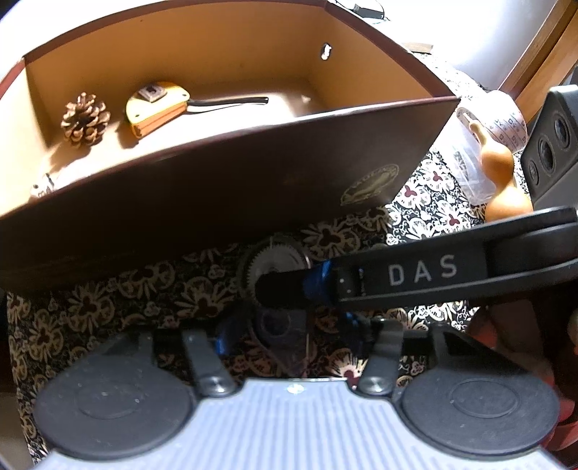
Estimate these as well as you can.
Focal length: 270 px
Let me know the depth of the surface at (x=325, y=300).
Around 10.5 centimetres.

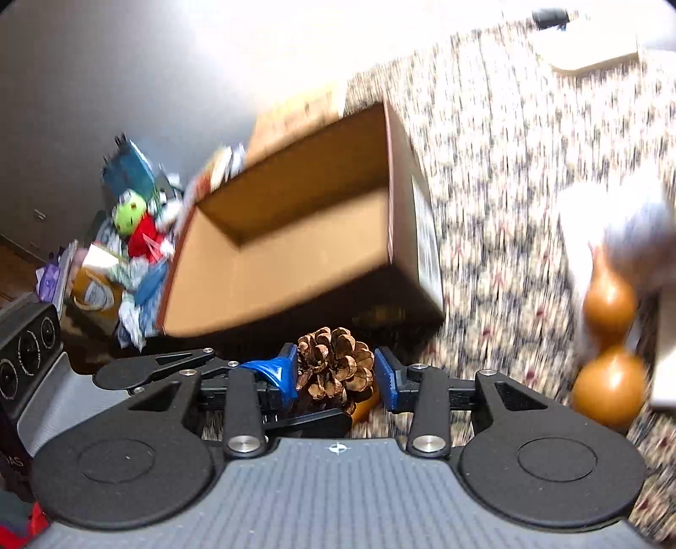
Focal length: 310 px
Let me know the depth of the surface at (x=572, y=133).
Around 25.5 centimetres.

